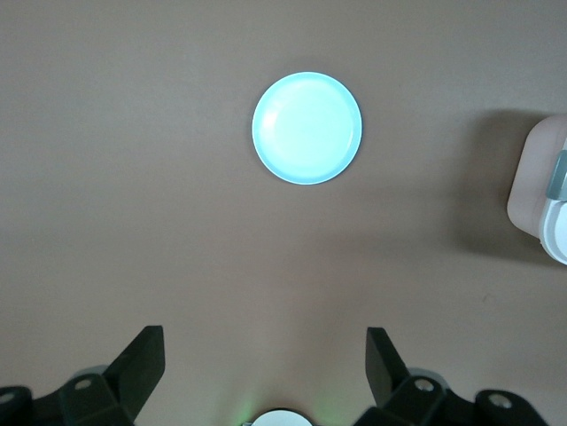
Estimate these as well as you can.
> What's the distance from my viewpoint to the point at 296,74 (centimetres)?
57
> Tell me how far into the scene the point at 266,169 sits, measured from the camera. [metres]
0.62
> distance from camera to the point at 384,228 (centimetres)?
63
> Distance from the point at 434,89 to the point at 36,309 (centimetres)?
87
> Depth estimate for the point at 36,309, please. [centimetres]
70
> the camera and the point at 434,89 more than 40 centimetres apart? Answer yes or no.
Yes
